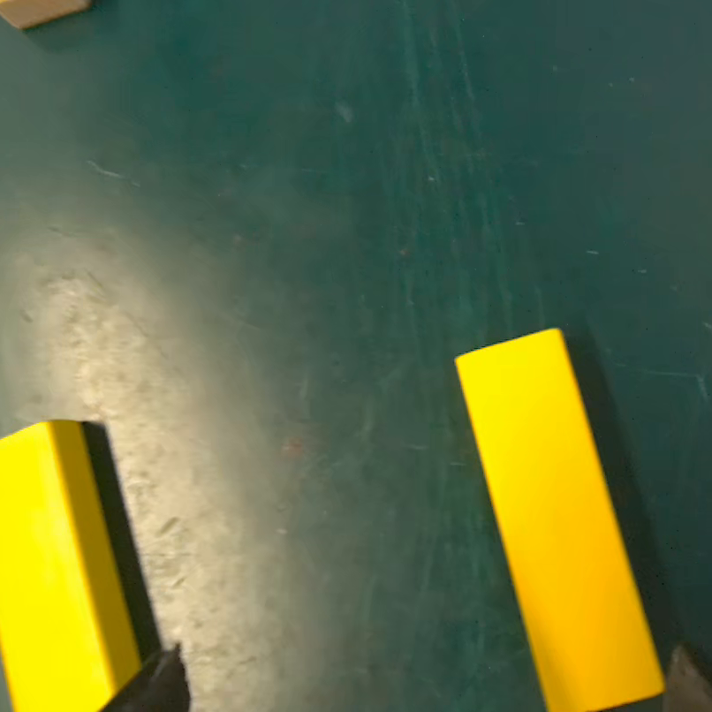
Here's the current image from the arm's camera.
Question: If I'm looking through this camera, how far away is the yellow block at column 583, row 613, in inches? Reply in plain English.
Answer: The distance from the camera to the yellow block at column 583, row 613 is 6.0 inches.

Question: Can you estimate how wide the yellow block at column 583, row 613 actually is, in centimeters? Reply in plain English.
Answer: The physical width of the yellow block at column 583, row 613 comes out to 2.9 centimeters.

